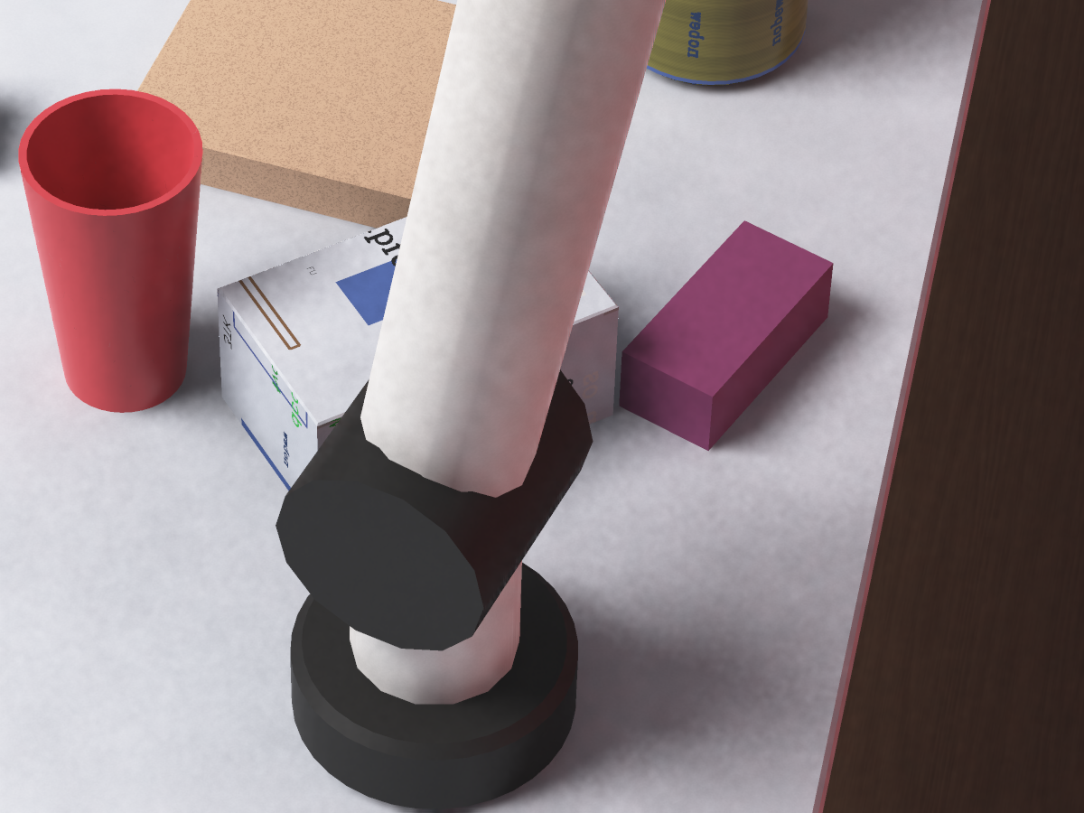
<question>At what distance from the camera does the block located at (x=725, y=335) appear, in m? Digits only.</question>
<answer>1.59</answer>
<question>Give me the depth of the box located at (x=309, y=98). Measure in m. Digits only.</question>
<answer>1.68</answer>
<question>camera to the cup located at (x=121, y=254) distance pls
Measure in m. Digits only.</question>
<answer>1.52</answer>
<question>Give me the range from the camera to the spot at pixel (x=63, y=286). Measure in m. Digits only.</question>
<answer>1.55</answer>
<question>What's the spatial distance between the block located at (x=725, y=335) and the cup located at (x=121, y=254), in m? Digits only.</question>
<answer>0.23</answer>
<question>Am I right that the spot at pixel (x=565, y=651) is closer to the camera than the spot at pixel (x=1056, y=387), or not? (yes/no)</question>
<answer>yes</answer>
